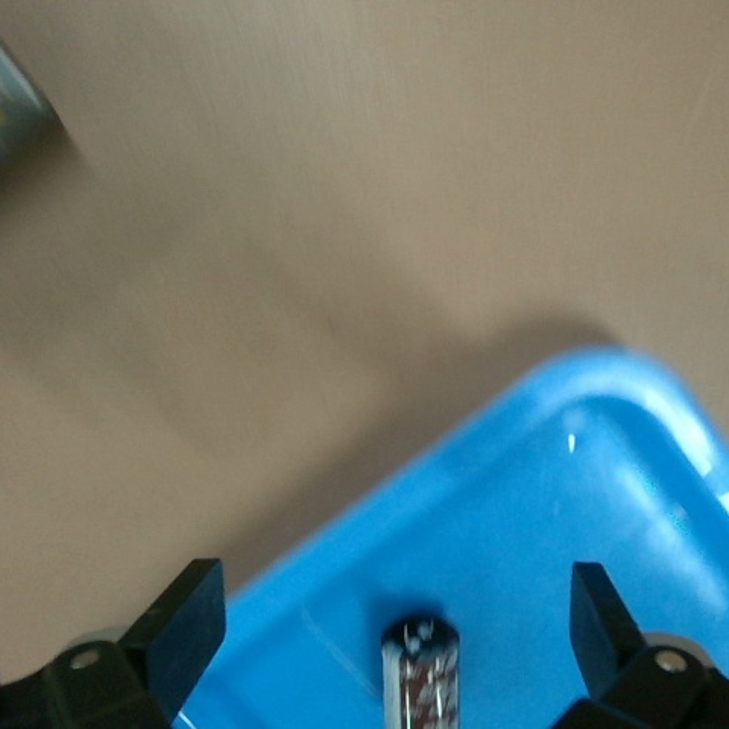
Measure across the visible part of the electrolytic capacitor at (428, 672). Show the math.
Actual size ≈ 2.8 cm
Edge pixels: (385, 672), (457, 672)
Size in the image = 457 - 385 = 72 px
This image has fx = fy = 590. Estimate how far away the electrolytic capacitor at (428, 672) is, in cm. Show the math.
Distance = focal length * actual size / size in the image = 590 * 2.8 / 72 = 22.9 cm
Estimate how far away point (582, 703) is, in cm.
8.7
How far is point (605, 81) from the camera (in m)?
0.204
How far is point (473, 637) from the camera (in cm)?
23.8
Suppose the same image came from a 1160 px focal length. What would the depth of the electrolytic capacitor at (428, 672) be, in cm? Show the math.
Distance = focal length * actual size / size in the image = 1160 * 2.8 / 72 = 45.1 cm
